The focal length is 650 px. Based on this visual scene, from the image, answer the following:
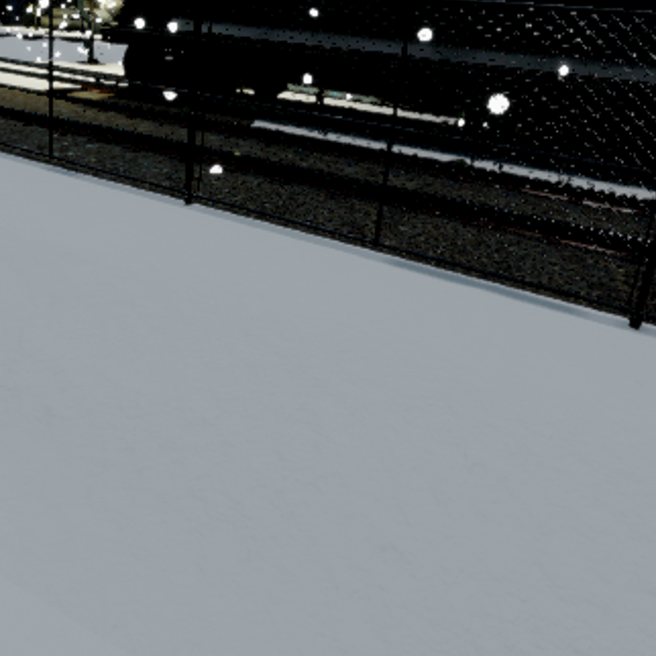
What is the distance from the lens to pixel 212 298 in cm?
442

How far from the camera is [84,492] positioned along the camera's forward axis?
316 cm

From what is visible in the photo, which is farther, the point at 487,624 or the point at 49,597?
the point at 487,624

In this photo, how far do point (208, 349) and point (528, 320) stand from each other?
7.60 ft

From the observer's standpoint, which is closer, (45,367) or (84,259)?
(45,367)

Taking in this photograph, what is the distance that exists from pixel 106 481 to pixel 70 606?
0.70 metres

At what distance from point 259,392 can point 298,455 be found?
0.46m

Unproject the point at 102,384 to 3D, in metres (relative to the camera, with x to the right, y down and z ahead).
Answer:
(-1.30, 0.30, 3.74)

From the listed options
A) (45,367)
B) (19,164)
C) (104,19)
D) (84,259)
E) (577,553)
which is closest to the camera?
(577,553)

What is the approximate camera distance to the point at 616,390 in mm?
4034

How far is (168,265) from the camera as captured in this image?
16.0ft

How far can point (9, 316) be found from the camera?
4.20m

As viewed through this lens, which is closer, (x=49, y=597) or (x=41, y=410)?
(x=49, y=597)

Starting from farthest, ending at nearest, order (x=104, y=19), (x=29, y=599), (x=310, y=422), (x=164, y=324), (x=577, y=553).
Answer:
(x=104, y=19) → (x=164, y=324) → (x=310, y=422) → (x=577, y=553) → (x=29, y=599)

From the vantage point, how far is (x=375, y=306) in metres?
4.71

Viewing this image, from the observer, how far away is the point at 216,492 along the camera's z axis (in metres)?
3.21

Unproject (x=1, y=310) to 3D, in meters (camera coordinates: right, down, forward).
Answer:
(-2.19, -0.13, 4.24)

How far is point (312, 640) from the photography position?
266 cm

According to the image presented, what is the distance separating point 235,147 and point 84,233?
13.5 feet

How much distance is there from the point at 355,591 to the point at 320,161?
6.72 metres

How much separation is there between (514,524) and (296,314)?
1869 mm

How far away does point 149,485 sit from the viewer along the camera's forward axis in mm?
3226

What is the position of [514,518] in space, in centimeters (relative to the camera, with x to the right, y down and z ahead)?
(80, 80, 312)
